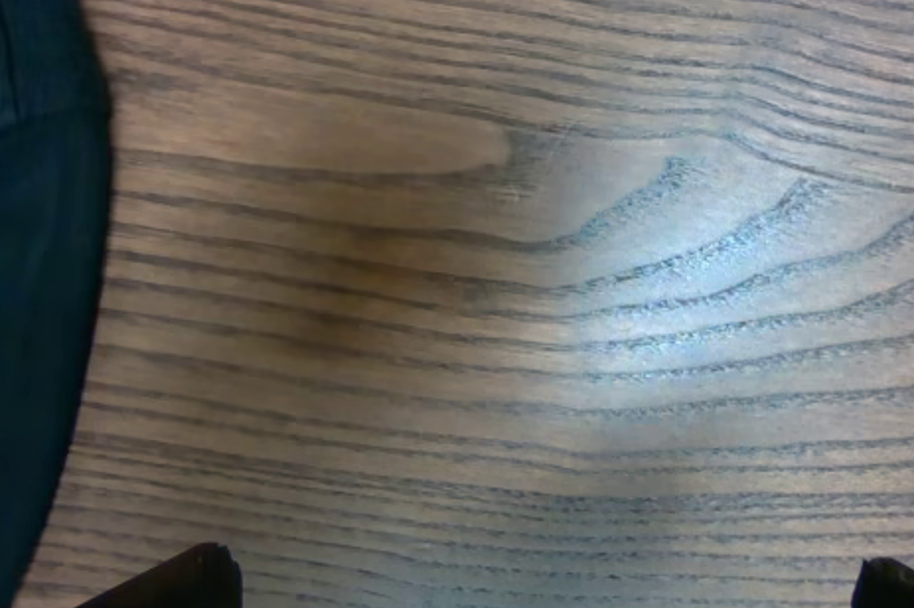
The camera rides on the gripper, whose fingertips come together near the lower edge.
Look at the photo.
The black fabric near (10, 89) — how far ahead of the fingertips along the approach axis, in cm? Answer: 7.0cm.
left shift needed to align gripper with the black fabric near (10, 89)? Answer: Yes.
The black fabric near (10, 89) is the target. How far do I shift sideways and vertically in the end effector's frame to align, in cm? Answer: 11.0cm left; 6.4cm up.
